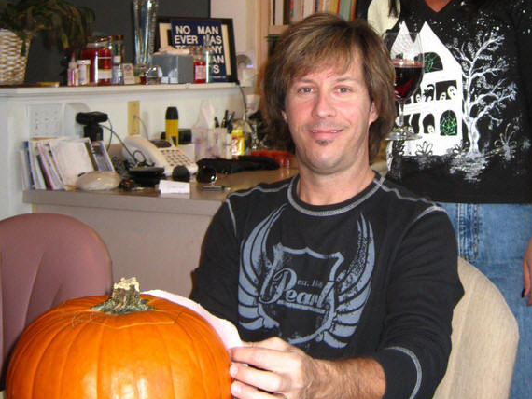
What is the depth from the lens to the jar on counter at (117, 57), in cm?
298.8
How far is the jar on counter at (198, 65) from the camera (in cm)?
352.5
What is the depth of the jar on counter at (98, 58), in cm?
291.6
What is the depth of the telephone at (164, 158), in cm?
282.8
